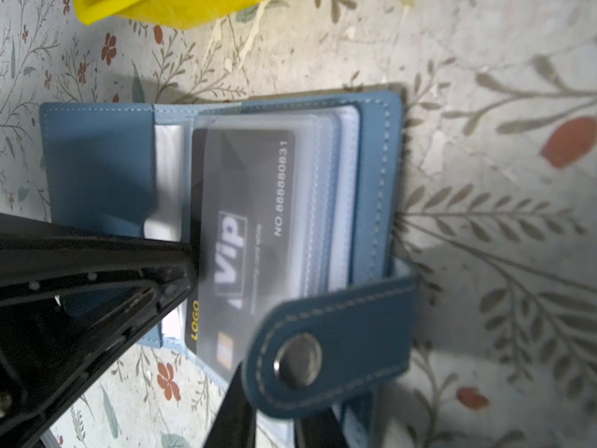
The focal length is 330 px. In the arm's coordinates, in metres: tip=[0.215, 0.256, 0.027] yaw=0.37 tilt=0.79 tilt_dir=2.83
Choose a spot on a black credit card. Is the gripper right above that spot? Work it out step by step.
Black credit card: at (244, 231)
Where the gripper would land: (313, 356)
Gap right in the picture ~ -0.010 m
Gap up in the picture ~ 0.040 m
Picture right, in the arm's axes = (cos(yaw), sin(yaw)) = (cos(0.37), sin(0.37)) = (0.932, 0.362)
Picture up, in the arm's axes = (-sin(yaw), cos(yaw)) = (-0.362, 0.932)
Move = gap right * picture right + gap up * picture up = -0.010 * (0.932, 0.362) + 0.040 * (-0.362, 0.932) = (-0.024, 0.034) m
New position = tip + move = (0.215, 0.256) + (-0.024, 0.034) = (0.191, 0.290) m
Distance to move = sqrt((-0.024)**2 + 0.034**2) = 0.042 m
Lined up (within 0.02 m)? 0.042 >= 0.02, so no
